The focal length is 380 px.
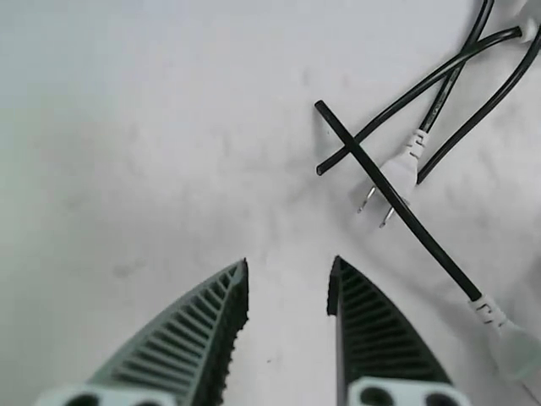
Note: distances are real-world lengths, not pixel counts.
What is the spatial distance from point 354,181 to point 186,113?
0.288ft

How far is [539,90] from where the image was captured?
170mm

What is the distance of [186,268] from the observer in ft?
0.60

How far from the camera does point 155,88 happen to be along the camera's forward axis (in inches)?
7.58

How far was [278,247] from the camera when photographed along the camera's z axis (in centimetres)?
17.9

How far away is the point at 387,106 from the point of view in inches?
7.09

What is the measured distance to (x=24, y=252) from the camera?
0.19 meters

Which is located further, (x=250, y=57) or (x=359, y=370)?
(x=250, y=57)

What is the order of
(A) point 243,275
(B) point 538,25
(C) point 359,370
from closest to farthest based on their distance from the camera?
(C) point 359,370
(A) point 243,275
(B) point 538,25

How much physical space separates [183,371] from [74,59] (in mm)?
178

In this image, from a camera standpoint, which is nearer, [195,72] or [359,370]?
[359,370]

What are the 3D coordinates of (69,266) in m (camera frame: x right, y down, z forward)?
(-0.094, 0.033, 0.189)

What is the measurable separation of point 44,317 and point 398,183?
0.18m

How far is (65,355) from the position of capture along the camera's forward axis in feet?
0.61

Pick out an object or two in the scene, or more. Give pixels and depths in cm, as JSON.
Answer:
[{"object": "loose two-prong plug", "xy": [394, 172], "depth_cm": 17.2}]

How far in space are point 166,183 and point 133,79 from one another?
0.183ft

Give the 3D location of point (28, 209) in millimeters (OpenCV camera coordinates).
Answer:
(-118, 5, 195)

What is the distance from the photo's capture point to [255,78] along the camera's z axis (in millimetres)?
187
